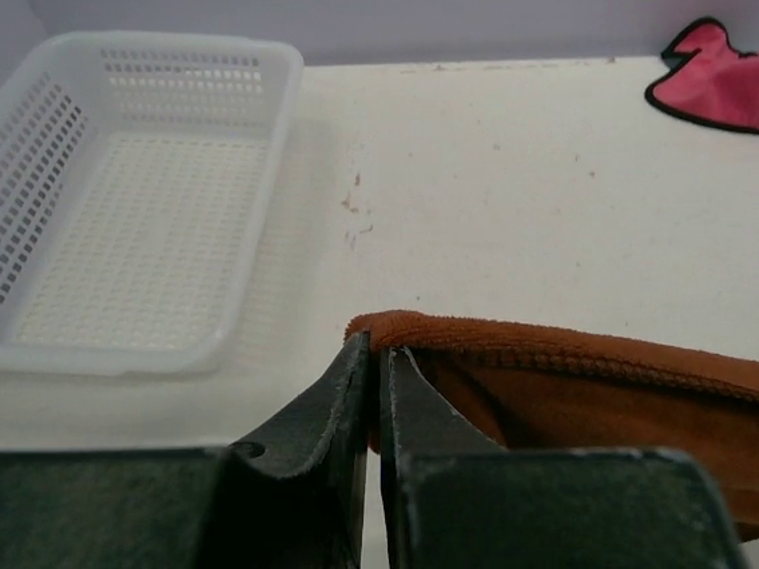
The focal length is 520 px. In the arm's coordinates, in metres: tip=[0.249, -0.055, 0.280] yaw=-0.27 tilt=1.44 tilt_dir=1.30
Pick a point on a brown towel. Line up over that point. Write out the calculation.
Brown towel: pixel (537, 388)
Going straight down, the gripper lands at: (388, 501)
Gap right in the image ≈ 0.045 m
Gap up in the image ≈ -0.011 m, after correcting for the viewing angle (in raw pixels, the point is above the landing spot)
Image right, in the arm's axes = (cos(yaw), sin(yaw)) = (cos(-0.27), sin(-0.27)) = (0.964, -0.267)
Image up, in the arm's axes = (-sin(yaw), cos(yaw)) = (0.267, 0.964)
Move = gap right * image right + gap up * image up = 0.045 * (0.964, -0.267) + (-0.011) * (0.267, 0.964) = (0.040, -0.023) m
Target = tip + move = (0.249, -0.055) + (0.040, -0.023) = (0.289, -0.078) m
Distance to move = sqrt(0.040^2 + (-0.023)^2) = 0.046 m
Already lined up (within 0.02 m)? 0.046 >= 0.02, so no
